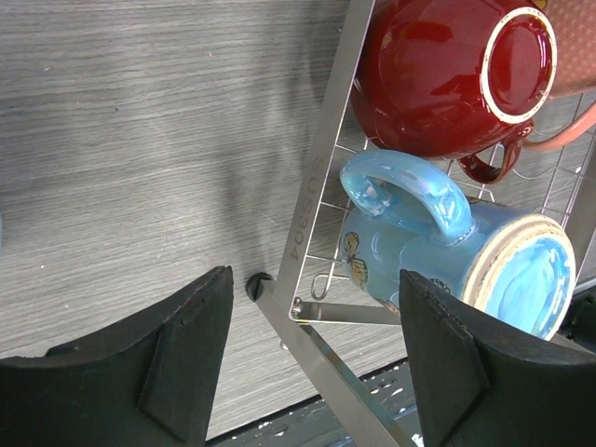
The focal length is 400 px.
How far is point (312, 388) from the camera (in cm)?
36.6
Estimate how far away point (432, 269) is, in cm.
19.8
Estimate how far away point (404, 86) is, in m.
0.22
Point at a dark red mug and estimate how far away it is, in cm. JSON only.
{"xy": [453, 79], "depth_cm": 20.0}
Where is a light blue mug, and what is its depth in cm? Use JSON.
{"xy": [490, 250], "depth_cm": 18.3}
